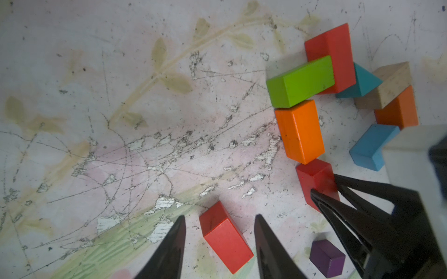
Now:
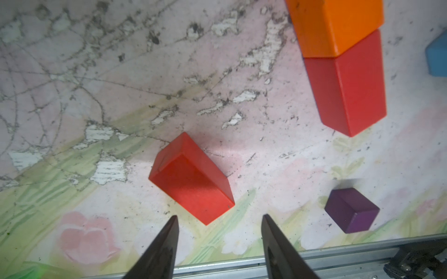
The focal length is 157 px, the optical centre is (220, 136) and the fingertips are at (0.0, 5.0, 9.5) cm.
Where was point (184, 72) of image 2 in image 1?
[225, 164]
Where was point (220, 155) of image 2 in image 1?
[239, 216]
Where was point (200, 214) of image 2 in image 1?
[230, 264]
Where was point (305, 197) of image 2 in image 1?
[295, 249]
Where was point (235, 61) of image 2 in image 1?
[252, 158]
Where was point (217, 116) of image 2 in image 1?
[240, 190]
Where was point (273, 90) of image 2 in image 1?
[273, 174]
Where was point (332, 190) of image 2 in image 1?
[312, 242]
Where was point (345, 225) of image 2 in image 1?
[325, 271]
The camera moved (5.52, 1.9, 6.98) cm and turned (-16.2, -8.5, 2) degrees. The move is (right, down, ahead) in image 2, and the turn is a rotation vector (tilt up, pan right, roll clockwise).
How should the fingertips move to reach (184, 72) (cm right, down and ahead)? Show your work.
Match in image 1: (225, 164)
Lens distortion: small
With the camera's turn undone = (225, 164) rotated by (16.2, 8.5, -2) degrees = (249, 119)
Parallax in x = 249 - 184 = 65 px
Pixels from centre = 249 - 220 = 29 px
Depth = (focal length × move right - pixels from centre × move ahead) / parallax = (157 × 5.52 - 29 × 6.98) / 65 = (866.64 - 202.42) / 65 = 664.22 / 65 = 10.2 cm
Right of the camera ≈ -2.3 cm
Down from the camera ≈ -3.9 cm
From the fingertips = (right, down, depth) - fingertips = (-2.3, -3.9, 10.2) - (0.0, 5.0, 9.5) = (-2.3, -8.9, 0.7) cm
If I closed now, would that point be between the fingertips? no
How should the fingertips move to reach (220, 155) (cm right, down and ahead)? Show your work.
Match in image 1: (239, 216)
Lens distortion: small
With the camera's turn undone = (239, 216) rotated by (16.2, 8.5, -2) degrees = (262, 166)
Parallax in x = 262 - 220 = 42 px
Pixels from centre = 262 - 220 = 42 px
Depth = (focal length × move right - pixels from centre × move ahead) / parallax = (157 × 5.52 - 42 × 6.98) / 42 = (866.64 - 293.16) / 42 = 573.48 / 42 = 13.7 cm
Right of the camera ≈ -0.1 cm
Down from the camera ≈ 1.5 cm
From the fingertips = (right, down, depth) - fingertips = (-0.1, 1.5, 13.7) - (0.0, 5.0, 9.5) = (-0.1, -3.5, 4.2) cm
If I closed now, would that point be between the fingertips? no
